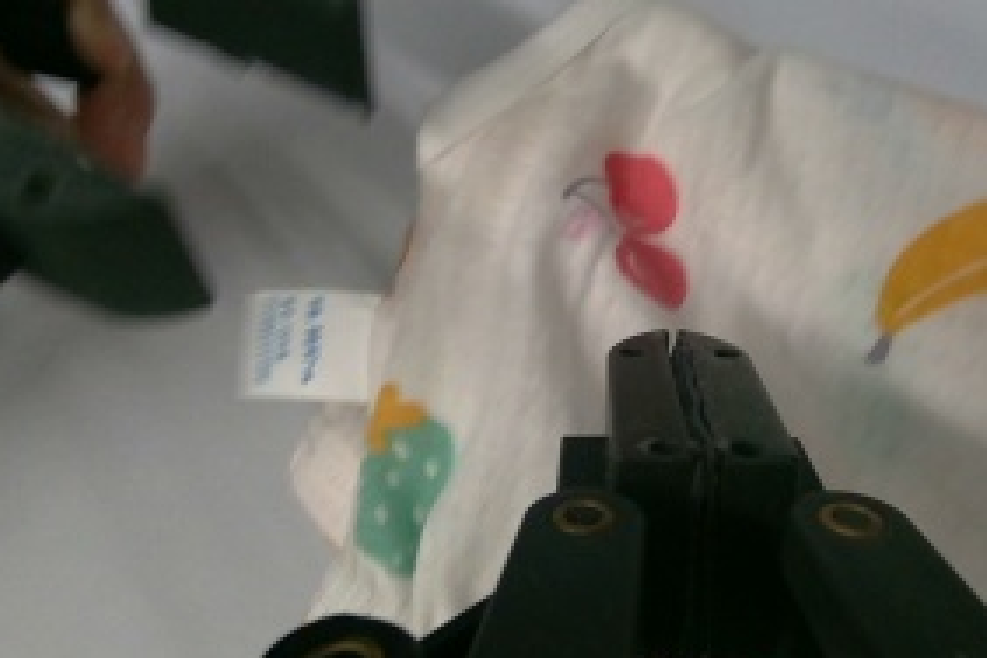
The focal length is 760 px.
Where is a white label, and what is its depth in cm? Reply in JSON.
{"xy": [285, 341], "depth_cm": 13.7}
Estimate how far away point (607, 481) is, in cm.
8.2
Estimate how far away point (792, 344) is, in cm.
12.1
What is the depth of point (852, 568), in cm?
6.1
